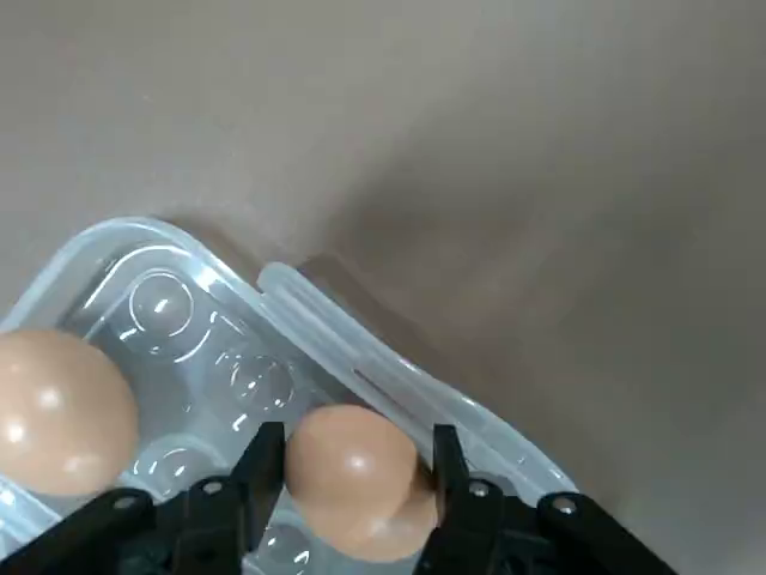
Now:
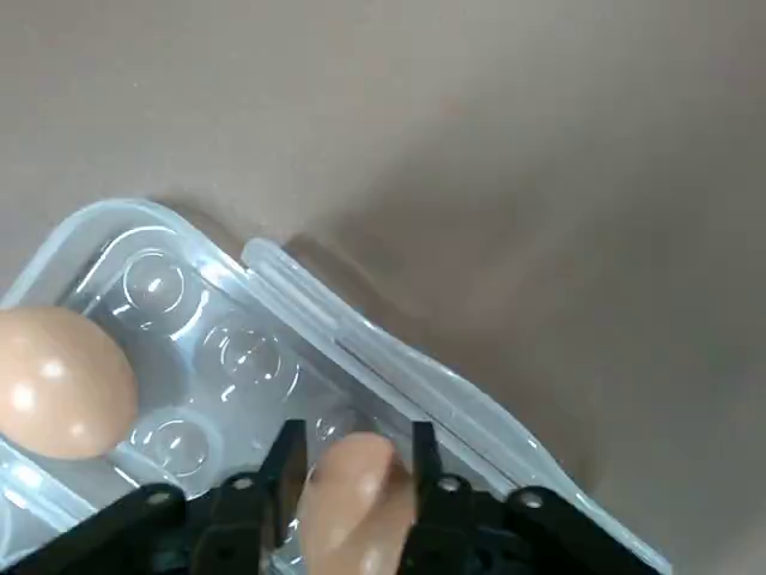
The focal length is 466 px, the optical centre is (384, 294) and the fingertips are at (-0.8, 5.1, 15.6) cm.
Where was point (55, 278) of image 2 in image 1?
[57, 301]
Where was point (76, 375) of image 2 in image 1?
[72, 403]
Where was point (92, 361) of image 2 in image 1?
[91, 386]
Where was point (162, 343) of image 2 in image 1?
[168, 368]
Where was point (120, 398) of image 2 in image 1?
[119, 425]
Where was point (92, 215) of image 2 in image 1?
[96, 234]
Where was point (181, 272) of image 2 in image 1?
[189, 293]
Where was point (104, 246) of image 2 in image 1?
[109, 266]
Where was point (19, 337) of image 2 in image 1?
[16, 364]
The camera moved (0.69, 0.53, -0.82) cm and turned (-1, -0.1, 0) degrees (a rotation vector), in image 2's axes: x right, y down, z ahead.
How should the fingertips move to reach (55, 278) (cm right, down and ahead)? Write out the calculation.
Match in image 1: (57, 301)
Lens distortion: small
With the camera's turn undone = (57, 301) rotated by (1, 0.1, 0) degrees = (58, 293)
Shift in y = 293 - 278 = 15 px
Pixels from centre = 293 - 294 = -1 px
Depth = (focal length * move down - pixels from centre * move ahead) / shift = (466 * 0.53 - (-1) * (-0.82)) / 15 = (246.98 - 0.82) / 15 = 246.16 / 15 = 16.4 cm
Right of the camera = (x - centre x) * depth / focal length = (55 - 384) * 16.4 / 466 = -11.6 cm
Down from the camera = (y - centre y) * depth / focal length = (278 - 294) * 16.4 / 466 = -0.6 cm
Offset = (right, down, depth) - fingertips = (-11.6, -0.6, 16.4) - (-0.8, 5.1, 15.6) = (-10.8, -5.7, 0.8) cm
Between the fingers? no
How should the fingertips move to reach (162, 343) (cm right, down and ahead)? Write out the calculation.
Match in image 1: (168, 368)
Lens distortion: small
With the camera's turn undone = (168, 368) rotated by (1, 0.1, 0) degrees = (170, 360)
Shift in y = 360 - 343 = 17 px
Pixels from centre = 360 - 294 = 66 px
Depth = (focal length * move down - pixels from centre * move ahead) / shift = (466 * 0.53 - 66 * (-0.82)) / 17 = (246.98 - (-54.12)) / 17 = 301.1 / 17 = 17.7 cm
Right of the camera = (x - centre x) * depth / focal length = (162 - 384) * 17.7 / 466 = -8.4 cm
Down from the camera = (y - centre y) * depth / focal length = (343 - 294) * 17.7 / 466 = 1.9 cm
Offset = (right, down, depth) - fingertips = (-8.4, 1.9, 17.7) - (-0.8, 5.1, 15.6) = (-7.6, -3.2, 2.1) cm
Between the fingers? no
